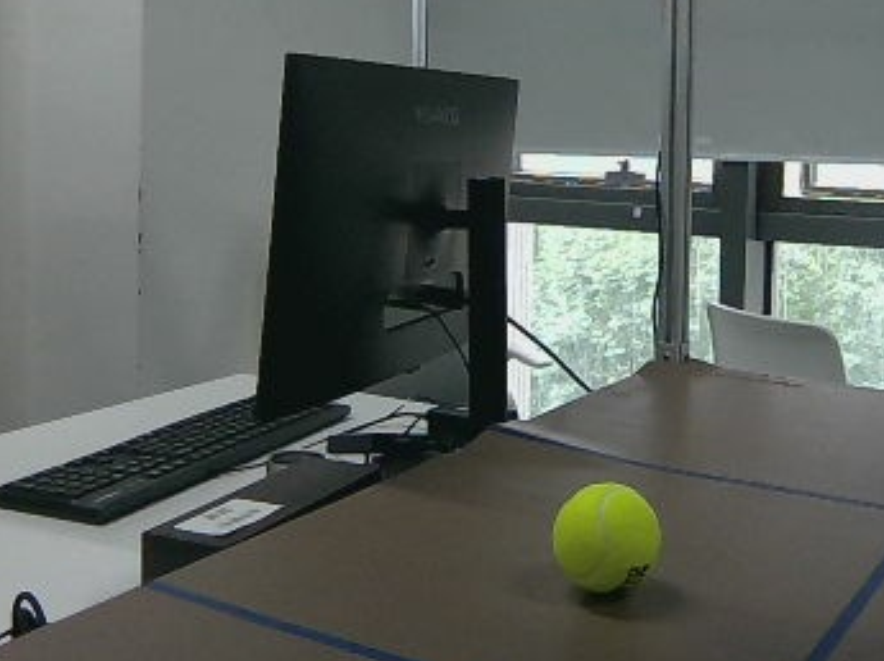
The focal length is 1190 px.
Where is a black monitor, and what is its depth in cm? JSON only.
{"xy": [385, 152], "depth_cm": 115.9}
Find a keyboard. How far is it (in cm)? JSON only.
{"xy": [124, 477], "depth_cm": 120.6}
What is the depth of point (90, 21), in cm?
228.9
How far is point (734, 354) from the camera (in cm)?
217.8
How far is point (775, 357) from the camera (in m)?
2.13
